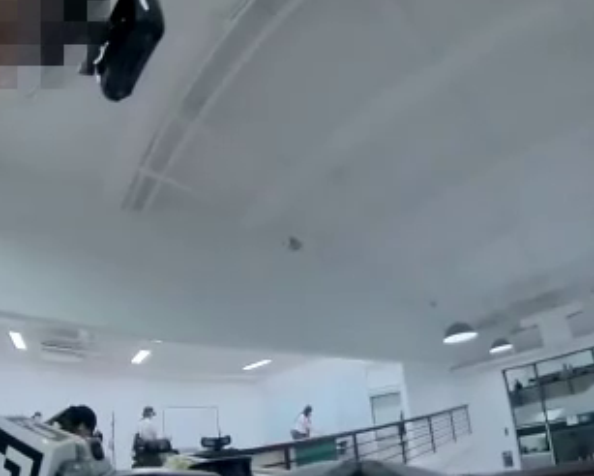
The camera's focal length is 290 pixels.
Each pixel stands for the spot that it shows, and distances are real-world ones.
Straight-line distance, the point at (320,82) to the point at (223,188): 56.5 in.
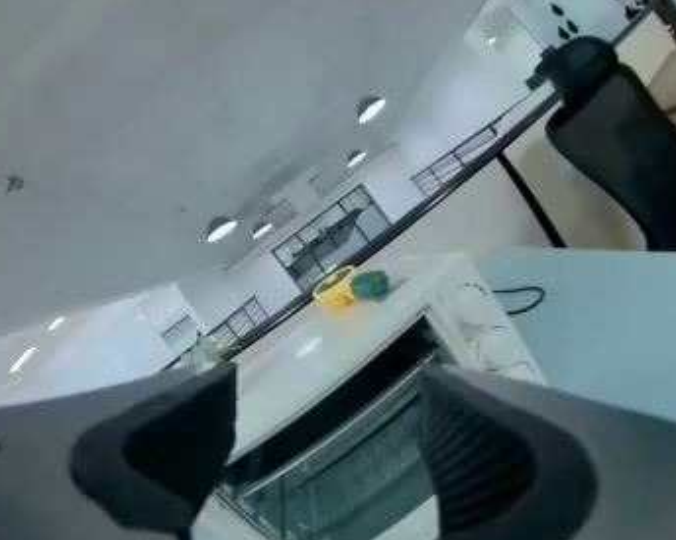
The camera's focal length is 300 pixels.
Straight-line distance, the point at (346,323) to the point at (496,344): 7.0 in.
